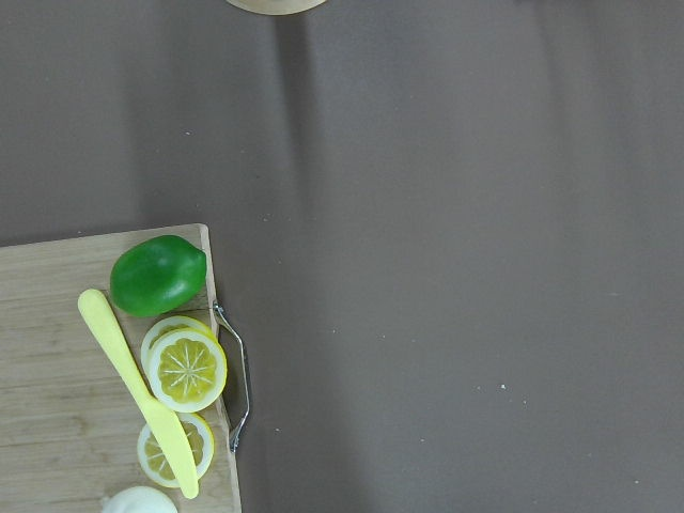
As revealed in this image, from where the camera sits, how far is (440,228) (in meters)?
0.38

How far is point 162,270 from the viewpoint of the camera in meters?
0.33

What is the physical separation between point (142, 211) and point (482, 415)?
1.010ft

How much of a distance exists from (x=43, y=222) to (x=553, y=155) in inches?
15.84

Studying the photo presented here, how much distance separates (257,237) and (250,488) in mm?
196

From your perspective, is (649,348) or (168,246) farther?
(649,348)

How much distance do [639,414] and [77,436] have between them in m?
0.43

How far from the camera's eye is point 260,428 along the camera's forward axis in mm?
384

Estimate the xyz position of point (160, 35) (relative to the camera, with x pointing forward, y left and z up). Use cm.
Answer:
(38.9, 14.3, 17.3)

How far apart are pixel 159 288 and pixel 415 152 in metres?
0.21

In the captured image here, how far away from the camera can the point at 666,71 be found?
36.9 cm

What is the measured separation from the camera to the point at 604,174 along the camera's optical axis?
0.37m

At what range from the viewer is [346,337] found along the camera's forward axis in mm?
381

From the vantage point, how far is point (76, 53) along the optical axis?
0.39 m

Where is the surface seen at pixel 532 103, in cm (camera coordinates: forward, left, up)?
(37.4, -14.5, 11.5)

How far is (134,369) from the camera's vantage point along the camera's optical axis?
1.201 ft

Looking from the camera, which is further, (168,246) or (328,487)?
(328,487)

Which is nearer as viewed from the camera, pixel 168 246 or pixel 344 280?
pixel 168 246

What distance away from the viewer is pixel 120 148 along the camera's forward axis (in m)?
0.39

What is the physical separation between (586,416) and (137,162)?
0.40m

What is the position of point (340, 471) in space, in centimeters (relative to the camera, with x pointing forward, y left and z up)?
(38.1, 0.1, -16.8)
